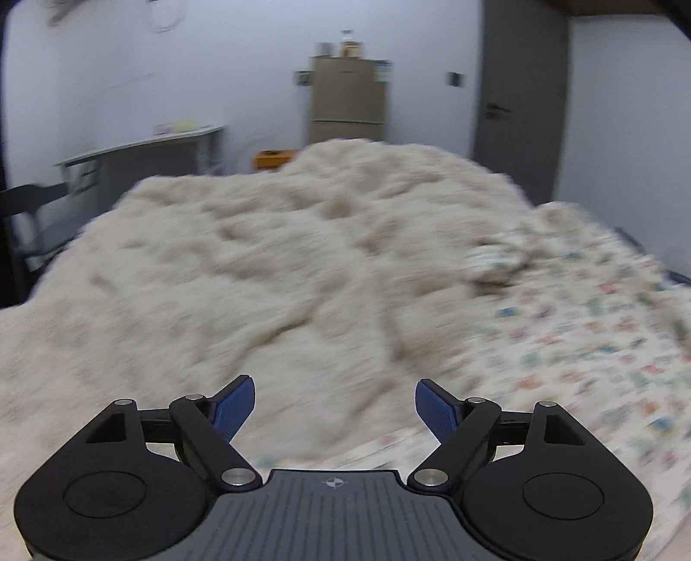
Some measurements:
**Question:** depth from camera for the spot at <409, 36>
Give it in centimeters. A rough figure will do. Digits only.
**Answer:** 141

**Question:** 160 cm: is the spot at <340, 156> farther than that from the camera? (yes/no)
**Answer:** No

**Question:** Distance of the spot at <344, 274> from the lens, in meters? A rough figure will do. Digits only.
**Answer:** 0.48

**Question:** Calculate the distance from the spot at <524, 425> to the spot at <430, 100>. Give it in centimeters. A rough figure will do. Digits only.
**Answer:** 212

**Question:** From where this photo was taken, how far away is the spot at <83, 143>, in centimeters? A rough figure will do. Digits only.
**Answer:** 153

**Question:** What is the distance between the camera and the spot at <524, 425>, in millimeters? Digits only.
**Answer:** 80

